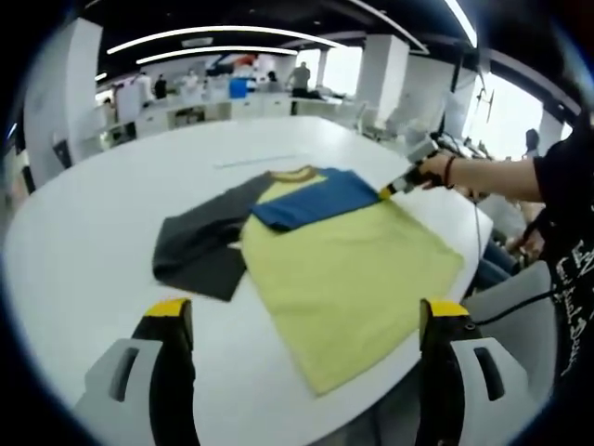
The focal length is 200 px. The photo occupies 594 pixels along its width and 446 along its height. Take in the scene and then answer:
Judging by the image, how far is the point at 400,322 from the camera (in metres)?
0.215

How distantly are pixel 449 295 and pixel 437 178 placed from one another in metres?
0.227

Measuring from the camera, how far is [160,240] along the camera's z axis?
264 mm

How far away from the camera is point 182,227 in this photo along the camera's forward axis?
11.61 inches

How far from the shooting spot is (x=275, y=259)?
28.1cm

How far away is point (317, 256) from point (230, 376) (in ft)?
0.685

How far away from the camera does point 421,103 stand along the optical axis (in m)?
3.444

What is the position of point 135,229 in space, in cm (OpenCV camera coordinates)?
(-32.9, 2.0, 27.7)

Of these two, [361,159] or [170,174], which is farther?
[361,159]

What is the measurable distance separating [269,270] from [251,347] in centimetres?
11.2

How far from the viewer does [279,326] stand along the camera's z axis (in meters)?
0.204

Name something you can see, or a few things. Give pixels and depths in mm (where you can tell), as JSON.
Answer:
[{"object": "yellow shirt", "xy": [348, 269], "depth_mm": 282}, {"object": "white table", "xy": [83, 242]}]

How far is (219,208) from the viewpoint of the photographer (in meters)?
0.349

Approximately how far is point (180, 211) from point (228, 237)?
13.6cm

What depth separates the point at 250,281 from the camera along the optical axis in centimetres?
24.7

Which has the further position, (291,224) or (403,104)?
(403,104)

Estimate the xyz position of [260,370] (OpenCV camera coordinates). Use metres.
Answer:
(-0.046, 0.160, 0.159)
